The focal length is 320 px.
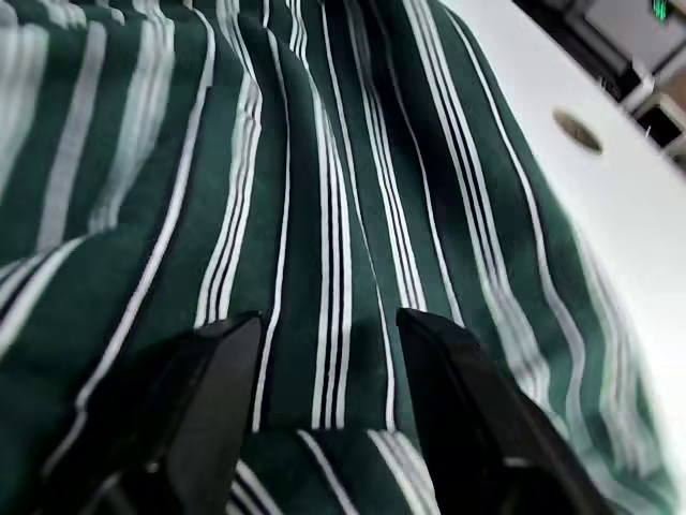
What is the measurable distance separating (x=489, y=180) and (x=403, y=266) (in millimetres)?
70

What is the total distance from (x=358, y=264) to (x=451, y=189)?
3.11 inches

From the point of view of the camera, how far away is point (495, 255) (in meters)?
0.16

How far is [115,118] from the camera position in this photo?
11.4 cm

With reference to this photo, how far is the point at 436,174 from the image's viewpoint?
0.556ft

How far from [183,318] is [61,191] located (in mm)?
57

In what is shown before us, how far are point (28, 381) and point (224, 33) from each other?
163mm

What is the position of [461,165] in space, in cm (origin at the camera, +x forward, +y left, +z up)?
(16.6, -6.2, 5.8)

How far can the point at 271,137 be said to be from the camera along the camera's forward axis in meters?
0.14

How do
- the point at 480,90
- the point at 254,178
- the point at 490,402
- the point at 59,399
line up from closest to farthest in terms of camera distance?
the point at 490,402 → the point at 59,399 → the point at 254,178 → the point at 480,90

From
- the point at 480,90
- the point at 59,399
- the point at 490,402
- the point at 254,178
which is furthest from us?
the point at 480,90

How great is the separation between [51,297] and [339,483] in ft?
0.31

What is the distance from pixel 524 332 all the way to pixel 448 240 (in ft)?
0.17

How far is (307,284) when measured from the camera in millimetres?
111

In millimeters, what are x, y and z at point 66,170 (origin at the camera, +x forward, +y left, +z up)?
(104, 88, 36)

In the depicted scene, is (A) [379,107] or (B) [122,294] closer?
(B) [122,294]

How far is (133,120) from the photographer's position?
0.380ft

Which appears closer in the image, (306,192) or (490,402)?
(490,402)

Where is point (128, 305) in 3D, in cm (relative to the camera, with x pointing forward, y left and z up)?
(9.5, 6.2, -0.7)

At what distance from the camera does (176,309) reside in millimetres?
99

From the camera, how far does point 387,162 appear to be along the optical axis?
0.17m

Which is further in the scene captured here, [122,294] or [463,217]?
[463,217]

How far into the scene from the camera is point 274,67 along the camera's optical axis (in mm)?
157
